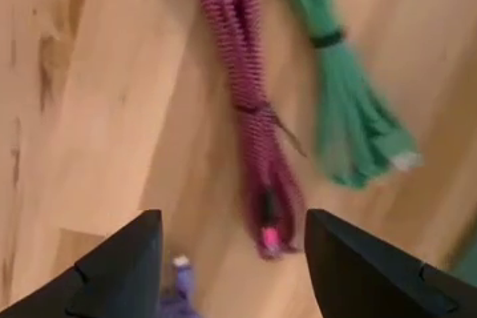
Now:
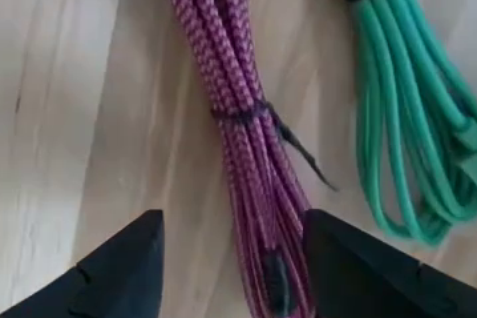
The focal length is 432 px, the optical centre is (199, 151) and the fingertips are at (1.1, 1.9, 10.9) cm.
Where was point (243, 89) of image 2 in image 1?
[256, 95]
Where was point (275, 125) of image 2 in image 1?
[272, 116]
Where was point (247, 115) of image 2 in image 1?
[256, 110]
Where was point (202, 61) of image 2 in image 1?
[233, 77]
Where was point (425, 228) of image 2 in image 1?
[355, 180]
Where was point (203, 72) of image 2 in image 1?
[233, 83]
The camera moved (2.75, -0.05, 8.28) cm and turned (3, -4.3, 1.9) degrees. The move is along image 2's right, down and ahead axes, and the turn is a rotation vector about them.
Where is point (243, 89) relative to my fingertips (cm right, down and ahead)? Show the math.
In image 1: (256, 95)
Lens distortion: small
Corrected for the turn = (256, 95) rotated by (-3, 4.3, -1.9) degrees = (287, 115)
Parallax in x = 287 - 243 = 44 px
Pixels from centre = 287 - 199 = 88 px
Depth = (focal length * move right - pixels from centre * move ahead) / parallax = (432 * 2.75 - 88 * 8.28) / 44 = (1188 - 728.64) / 44 = 459.36 / 44 = 10.4 cm
Right of the camera = (x - centre x) * depth / focal length = (243 - 199) * 10.4 / 432 = 1.1 cm
Down from the camera = (y - centre y) * depth / focal length = (89 - 151) * 10.4 / 432 = -1.5 cm
From the fingertips = (right, down, depth) - fingertips = (1.1, -1.5, 10.4) - (1.1, 1.9, 10.9) = (0.0, -3.4, -0.5) cm
Between the fingers? no
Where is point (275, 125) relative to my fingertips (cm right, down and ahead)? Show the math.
In image 1: (272, 116)
Lens distortion: small
Corrected for the turn = (272, 116) rotated by (-3, 4.3, -1.9) degrees = (305, 135)
Parallax in x = 305 - 275 = 30 px
Pixels from centre = 305 - 199 = 106 px
Depth = (focal length * move right - pixels from centre * move ahead) / parallax = (432 * 2.75 - 106 * 8.28) / 30 = (1188 - 877.68) / 30 = 310.32 / 30 = 10.3 cm
Right of the camera = (x - centre x) * depth / focal length = (275 - 199) * 10.3 / 432 = 1.8 cm
Down from the camera = (y - centre y) * depth / focal length = (125 - 151) * 10.3 / 432 = -0.6 cm
From the fingertips = (right, down, depth) - fingertips = (1.8, -0.6, 10.3) - (1.1, 1.9, 10.9) = (0.7, -2.5, -0.6) cm
Between the fingers? no
